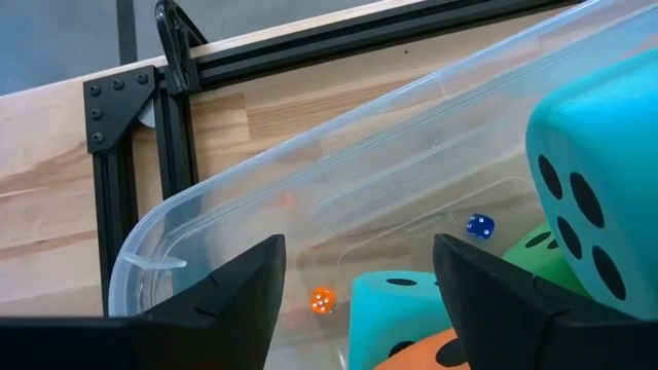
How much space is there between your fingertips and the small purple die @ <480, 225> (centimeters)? ~15.1 cm
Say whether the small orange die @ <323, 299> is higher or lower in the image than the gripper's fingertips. lower
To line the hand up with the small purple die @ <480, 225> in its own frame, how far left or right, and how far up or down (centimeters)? right by 9.2 cm, down by 4.7 cm
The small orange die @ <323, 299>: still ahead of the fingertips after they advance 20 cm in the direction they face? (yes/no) no
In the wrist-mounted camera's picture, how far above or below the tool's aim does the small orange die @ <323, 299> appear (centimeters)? down by 10.3 cm
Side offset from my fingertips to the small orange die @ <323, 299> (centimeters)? left by 1.7 cm
